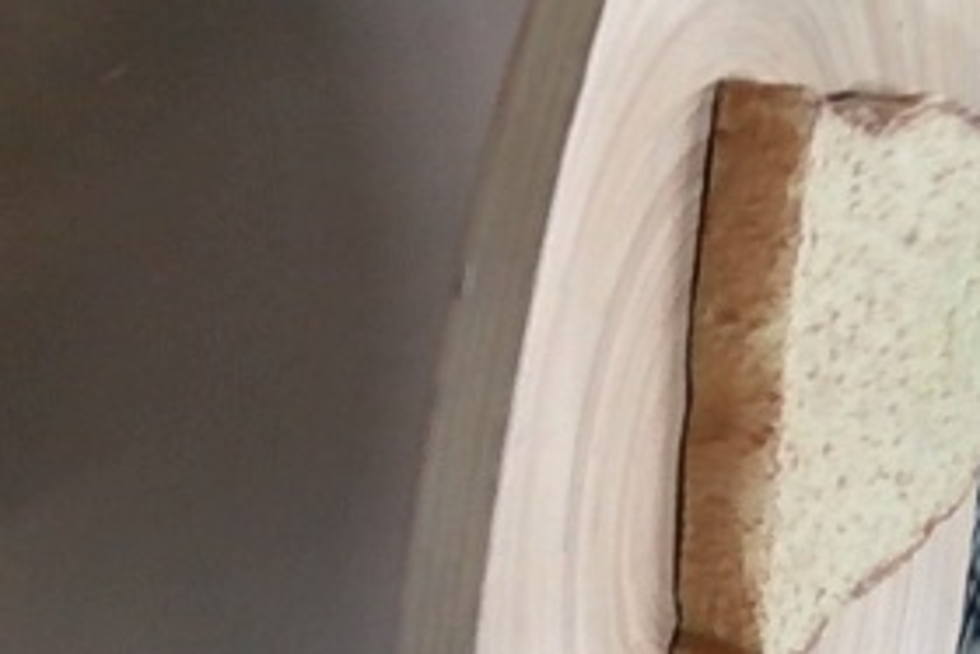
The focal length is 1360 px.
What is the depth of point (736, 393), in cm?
21.9
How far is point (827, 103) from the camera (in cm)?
21.2
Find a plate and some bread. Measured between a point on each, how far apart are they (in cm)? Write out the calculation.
Plate: pixel (785, 54), depth ≈ 23.0 cm
Bread: pixel (869, 347), depth ≈ 24.1 cm
Gap across the image ≈ 5.3 cm
Depth gap = 24.1 − 23.0 = 1.1 cm
Total distance = √(gap across the image² + depth gap²) = √(5.3² + 1.1²) = 5.4 cm
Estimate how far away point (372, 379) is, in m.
0.349
